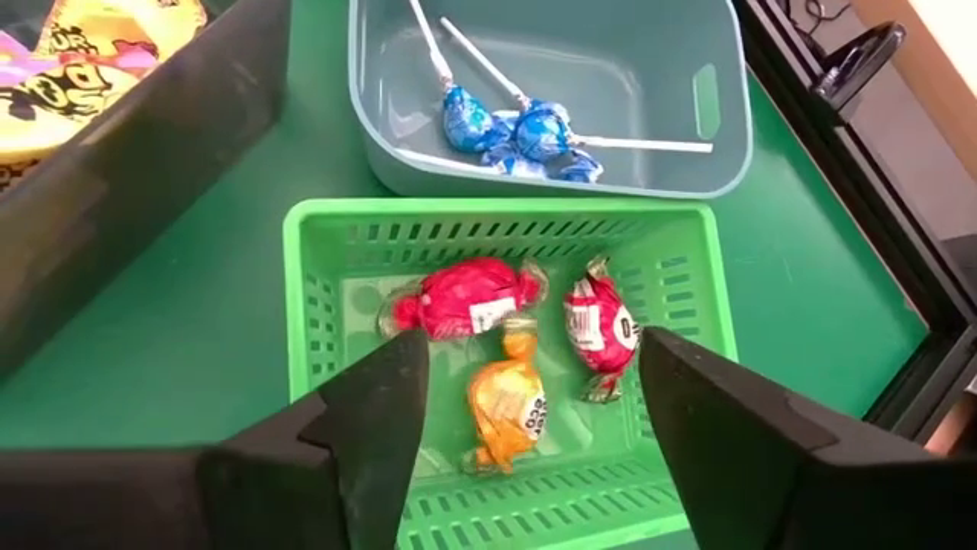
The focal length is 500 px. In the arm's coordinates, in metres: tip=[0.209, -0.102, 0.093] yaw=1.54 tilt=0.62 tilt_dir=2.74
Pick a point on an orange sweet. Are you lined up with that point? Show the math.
Orange sweet: pixel (509, 405)
Going straight down, the gripper lands at: (450, 368)
Gap right in the image ≈ 0.018 m
Gap up in the image ≈ -0.014 m
Image right, in the arm's axes = (cos(yaw), sin(yaw)) = (cos(1.54), sin(1.54)) = (0.031, 1.000)
Image up, in the arm's axes = (-sin(yaw), cos(yaw)) = (-1.000, 0.031)
Move = gap right · image right + gap up · image up = 0.018 · (0.031, 1.000) + (-0.014) · (-1.000, 0.031) = (0.015, 0.018) m
Goal = tip + move = (0.209, -0.102) + (0.015, 0.018) = (0.224, -0.084) m
Length of the move = √(0.015² + 0.018²) = 0.023 m
Lined up (within 0.02 m)? 0.023 ≥ 0.02, so no
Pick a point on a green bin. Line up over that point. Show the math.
Green bin: pixel (593, 439)
Going straight down, the gripper lands at: (450, 368)
Gap right in the image ≈ 0.063 m
Gap up in the image ≈ -0.030 m
Image right, in the arm's axes = (cos(yaw), sin(yaw)) = (cos(1.54), sin(1.54)) = (0.031, 1.000)
Image up, in the arm's axes = (-sin(yaw), cos(yaw)) = (-1.000, 0.031)
Move = gap right · image right + gap up · image up = 0.063 · (0.031, 1.000) + (-0.030) · (-1.000, 0.031) = (0.032, 0.062) m
Goal = tip + move = (0.209, -0.102) + (0.032, 0.062) = (0.241, -0.040) m
Length of the move = √(0.032² + 0.062²) = 0.070 m
Already lined up (within 0.02 m)? 0.070 ≥ 0.02, so no
